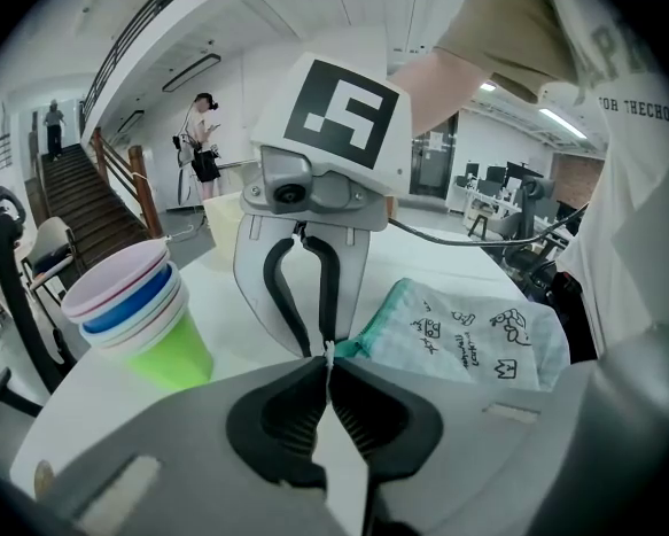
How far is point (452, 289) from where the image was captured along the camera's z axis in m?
0.212

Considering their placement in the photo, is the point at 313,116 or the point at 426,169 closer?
the point at 313,116

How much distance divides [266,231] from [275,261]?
23 mm

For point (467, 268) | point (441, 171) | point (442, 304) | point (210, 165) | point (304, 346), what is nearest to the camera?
point (304, 346)

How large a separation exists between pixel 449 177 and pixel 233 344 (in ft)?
13.045

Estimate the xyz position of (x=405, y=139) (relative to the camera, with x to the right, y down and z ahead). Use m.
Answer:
(0.052, -0.092, 0.104)

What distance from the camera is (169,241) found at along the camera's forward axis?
167.3 cm

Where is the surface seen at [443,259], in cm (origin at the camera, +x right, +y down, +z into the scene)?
(19.3, -1.5, 28.0)

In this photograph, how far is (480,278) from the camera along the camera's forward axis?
235 millimetres

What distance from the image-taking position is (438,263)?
269 millimetres

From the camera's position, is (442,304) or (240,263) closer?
(240,263)

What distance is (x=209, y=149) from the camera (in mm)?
1473

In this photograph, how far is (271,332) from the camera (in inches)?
4.76

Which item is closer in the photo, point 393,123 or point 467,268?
point 393,123

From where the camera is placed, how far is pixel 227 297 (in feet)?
0.653

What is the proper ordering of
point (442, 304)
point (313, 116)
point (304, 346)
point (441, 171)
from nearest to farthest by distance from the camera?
point (313, 116)
point (304, 346)
point (442, 304)
point (441, 171)

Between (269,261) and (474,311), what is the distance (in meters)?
0.195

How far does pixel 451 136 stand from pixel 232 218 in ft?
13.172

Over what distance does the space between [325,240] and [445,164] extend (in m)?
3.892

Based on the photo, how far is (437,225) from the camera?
88.54 inches

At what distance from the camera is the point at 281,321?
12.1 centimetres

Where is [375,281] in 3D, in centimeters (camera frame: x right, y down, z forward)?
(5.6, 1.8, 23.0)

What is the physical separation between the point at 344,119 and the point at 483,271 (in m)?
0.314
